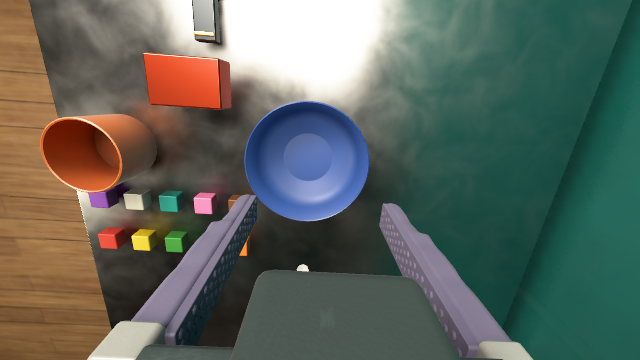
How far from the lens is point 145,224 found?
16.04 inches

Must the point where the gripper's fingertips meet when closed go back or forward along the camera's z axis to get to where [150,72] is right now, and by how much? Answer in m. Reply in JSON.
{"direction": "forward", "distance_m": 0.088}

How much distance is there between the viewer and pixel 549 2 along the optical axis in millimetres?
315

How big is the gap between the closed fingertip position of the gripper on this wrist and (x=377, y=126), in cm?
23.2

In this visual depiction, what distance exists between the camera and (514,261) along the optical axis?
1.438 ft

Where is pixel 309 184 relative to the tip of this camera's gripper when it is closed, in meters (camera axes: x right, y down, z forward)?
(-0.015, -0.014, 0.212)

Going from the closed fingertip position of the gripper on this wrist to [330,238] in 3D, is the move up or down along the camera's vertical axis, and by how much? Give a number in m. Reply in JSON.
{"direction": "down", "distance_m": 0.076}

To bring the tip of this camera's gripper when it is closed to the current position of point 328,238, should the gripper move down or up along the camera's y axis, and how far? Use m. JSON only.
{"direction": "down", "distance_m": 0.076}

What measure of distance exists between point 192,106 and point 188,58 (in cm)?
4.6

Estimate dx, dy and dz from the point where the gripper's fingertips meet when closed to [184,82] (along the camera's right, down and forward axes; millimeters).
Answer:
(-137, -119, 92)

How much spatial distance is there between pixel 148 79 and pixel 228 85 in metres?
0.076

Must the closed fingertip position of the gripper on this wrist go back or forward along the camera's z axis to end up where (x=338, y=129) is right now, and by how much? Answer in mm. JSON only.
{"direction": "forward", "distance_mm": 179}

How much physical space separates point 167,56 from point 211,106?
2.36 inches

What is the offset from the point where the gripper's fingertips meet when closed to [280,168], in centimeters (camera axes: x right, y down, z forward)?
(-5.7, -3.7, 20.2)

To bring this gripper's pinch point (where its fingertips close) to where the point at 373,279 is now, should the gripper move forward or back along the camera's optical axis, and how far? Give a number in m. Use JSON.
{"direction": "back", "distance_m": 0.120}

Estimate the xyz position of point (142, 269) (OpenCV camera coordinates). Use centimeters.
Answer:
(-30.3, 15.3, 43.5)

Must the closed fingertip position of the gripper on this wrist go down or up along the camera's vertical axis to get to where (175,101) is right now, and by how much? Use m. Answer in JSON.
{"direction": "up", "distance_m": 0.102}

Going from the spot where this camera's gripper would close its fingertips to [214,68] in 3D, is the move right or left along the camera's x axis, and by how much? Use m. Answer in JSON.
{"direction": "left", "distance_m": 0.105}

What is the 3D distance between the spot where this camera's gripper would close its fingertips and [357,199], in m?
0.238

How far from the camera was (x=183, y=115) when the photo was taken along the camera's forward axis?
13.93 inches
